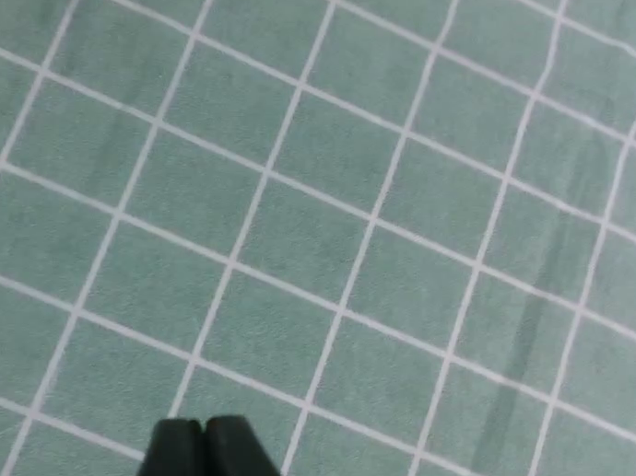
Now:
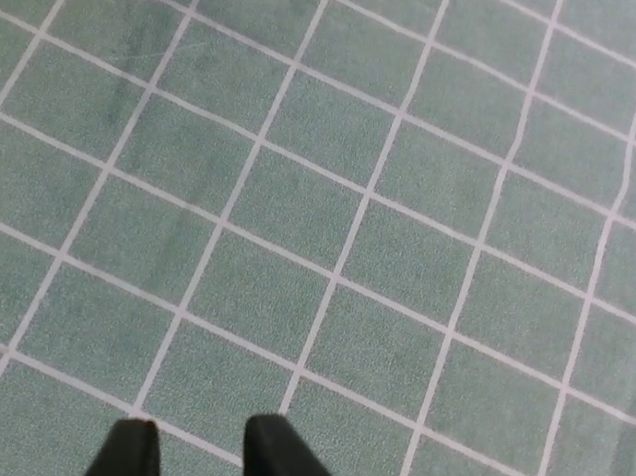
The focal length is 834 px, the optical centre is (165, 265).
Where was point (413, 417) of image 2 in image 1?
[336, 301]
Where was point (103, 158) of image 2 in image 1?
[38, 61]
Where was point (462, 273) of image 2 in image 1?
[387, 161]
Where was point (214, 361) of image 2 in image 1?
[151, 259]
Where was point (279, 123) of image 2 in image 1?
[214, 16]
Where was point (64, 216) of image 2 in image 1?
[1, 123]
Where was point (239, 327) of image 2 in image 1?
[174, 225]
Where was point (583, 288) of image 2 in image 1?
[501, 169]
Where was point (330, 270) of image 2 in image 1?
[262, 165]
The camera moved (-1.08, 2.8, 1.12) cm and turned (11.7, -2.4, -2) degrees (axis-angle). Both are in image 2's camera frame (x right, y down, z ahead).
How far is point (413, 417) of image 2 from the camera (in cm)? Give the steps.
Same point in image 1: (336, 301)
Lens distortion: small
With the camera's turn undone = (336, 301) rotated by (-11.7, 2.4, 2) degrees = (374, 484)
Parallax in y = 484 - 417 = 67 px
Pixels from centre = 484 - 265 = 219 px
Depth = (focal length * move down - pixels from centre * move ahead) / parallax = (834 * 2.8 - 219 * 1.12) / 67 = (2335.2 - 245.28) / 67 = 2089.92 / 67 = 31.2 cm
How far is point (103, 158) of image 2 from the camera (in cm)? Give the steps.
Same point in image 1: (38, 61)
Lens distortion: small
With the camera's turn undone = (38, 61) rotated by (-11.7, 2.4, 2) degrees = (81, 232)
Parallax in y = 232 - 158 = 74 px
Pixels from centre = 232 - 265 = -33 px
Depth = (focal length * move down - pixels from centre * move ahead) / parallax = (834 * 2.8 - (-33) * 1.12) / 74 = (2335.2 - (-36.96)) / 74 = 2372.16 / 74 = 32.1 cm
